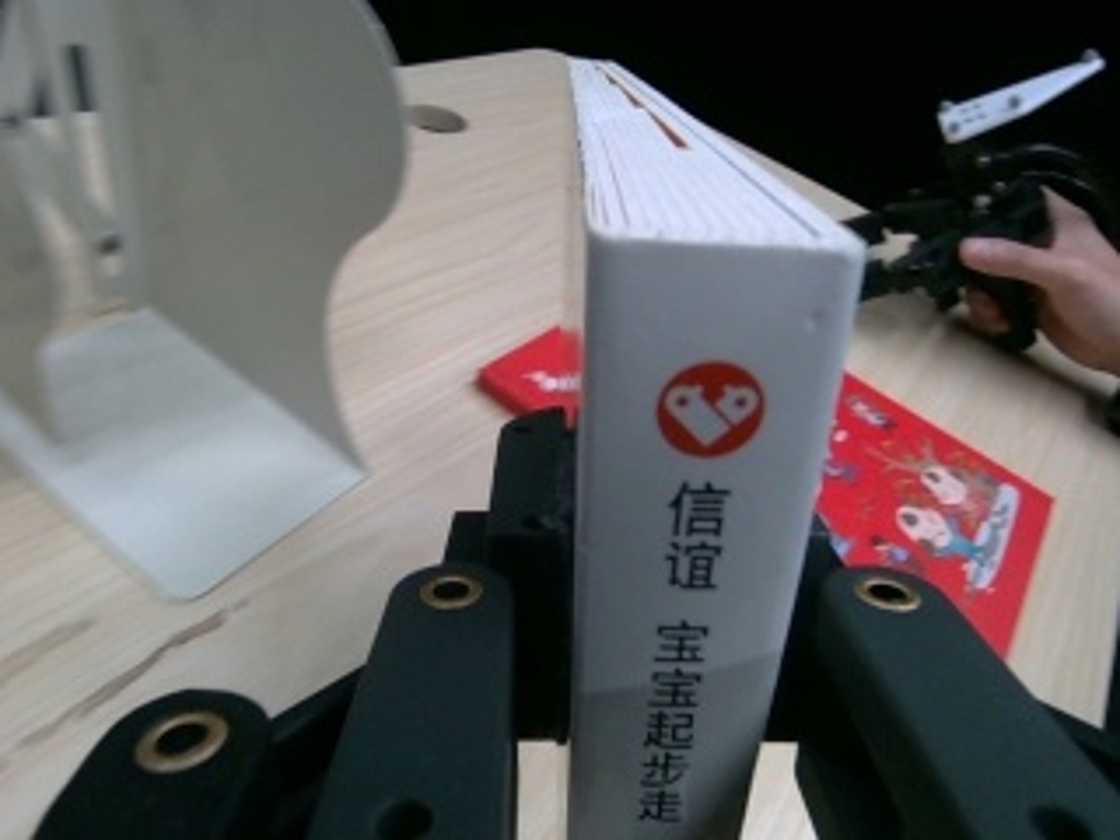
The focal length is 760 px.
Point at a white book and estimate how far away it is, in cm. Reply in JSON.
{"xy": [722, 264], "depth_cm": 5.1}
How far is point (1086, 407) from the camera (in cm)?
48.3
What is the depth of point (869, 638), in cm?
6.6
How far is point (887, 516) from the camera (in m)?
0.34
